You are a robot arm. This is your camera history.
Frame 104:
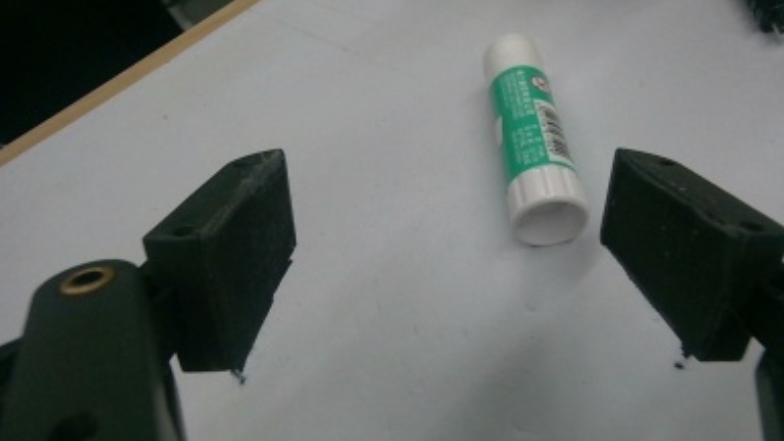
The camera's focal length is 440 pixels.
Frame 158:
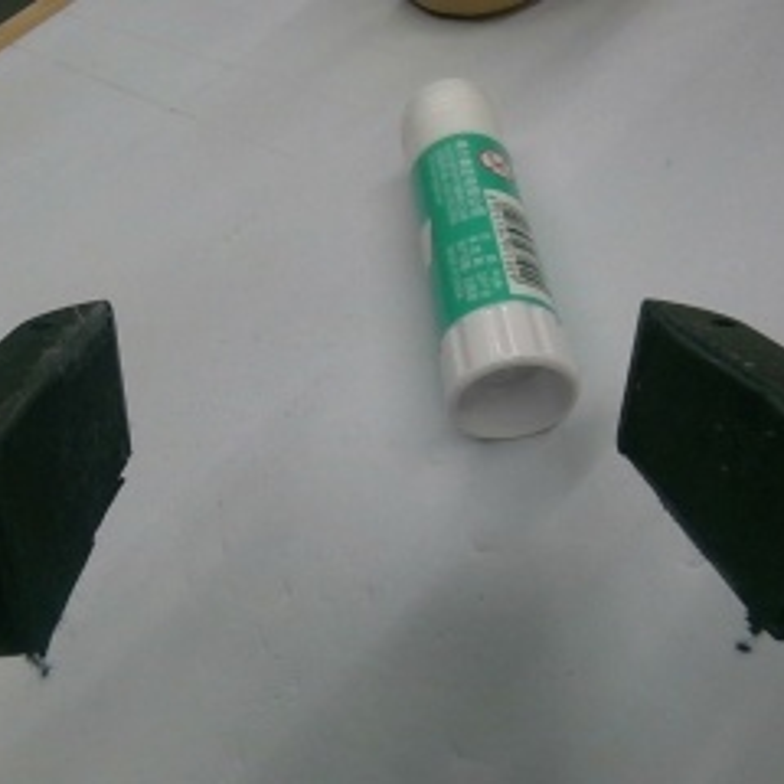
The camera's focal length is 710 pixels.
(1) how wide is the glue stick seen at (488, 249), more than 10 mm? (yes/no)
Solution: Yes
